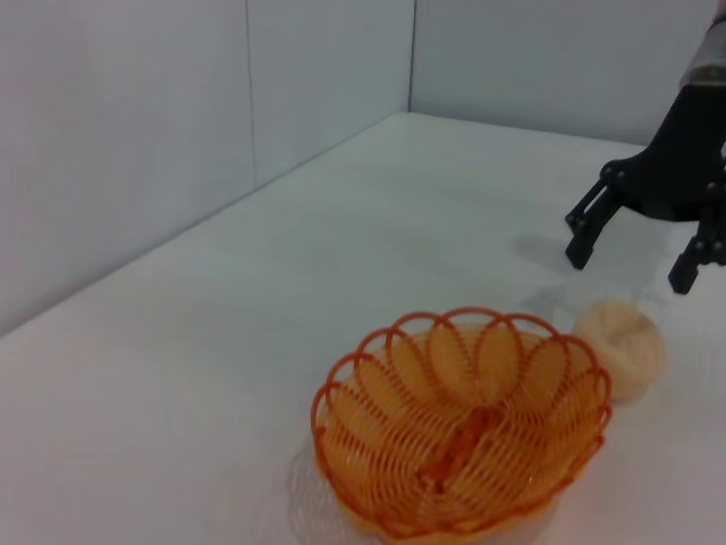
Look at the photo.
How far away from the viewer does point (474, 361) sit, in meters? Roughly 0.414 meters
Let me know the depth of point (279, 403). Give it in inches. Roughly 16.5 inches
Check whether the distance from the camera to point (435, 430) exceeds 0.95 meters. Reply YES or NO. NO
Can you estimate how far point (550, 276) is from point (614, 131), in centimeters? Roughly 42.1 centimeters
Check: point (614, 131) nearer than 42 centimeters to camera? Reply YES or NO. NO
